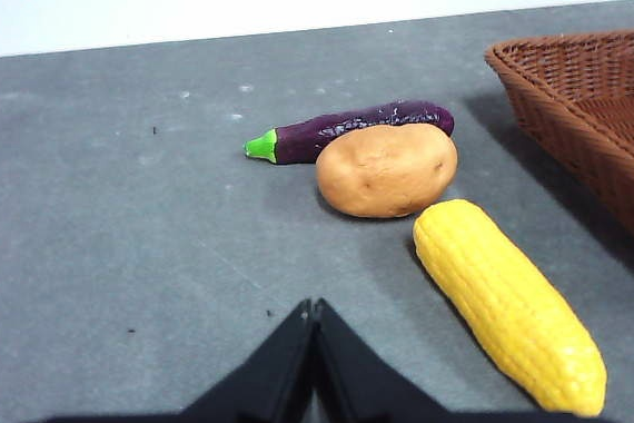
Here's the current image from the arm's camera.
> Looking at a see-through print of this image from the printed side, is the tuber at (x=388, y=171) to the left or right of the corn at (x=507, y=304)?
left
> Should a gripper that must stay clear of the tuber at (x=388, y=171) avoid moving right from the corn at (x=507, y=304), as seen by the camera?
no
